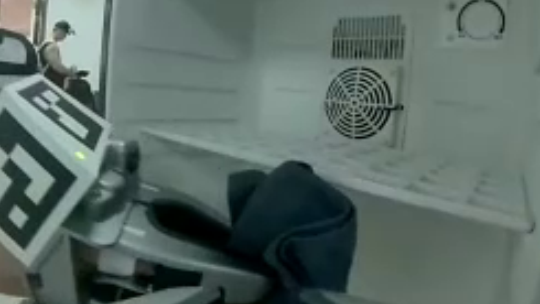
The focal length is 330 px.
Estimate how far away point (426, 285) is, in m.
0.318
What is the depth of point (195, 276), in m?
0.170
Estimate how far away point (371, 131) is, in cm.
35.0
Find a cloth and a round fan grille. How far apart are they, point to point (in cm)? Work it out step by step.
Cloth: at (292, 223), depth ~ 18.1 cm
Round fan grille: at (360, 104), depth ~ 35.5 cm
Difference across the image ~ 12.1 cm
Depth difference = 35.5 - 18.1 = 17.4 cm
Straight-line distance = sqrt(difference across the image**2 + depth difference**2) = sqrt(12.1**2 + 17.4**2) = 21.2 cm
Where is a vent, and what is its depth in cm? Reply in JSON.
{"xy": [360, 38], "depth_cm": 36.5}
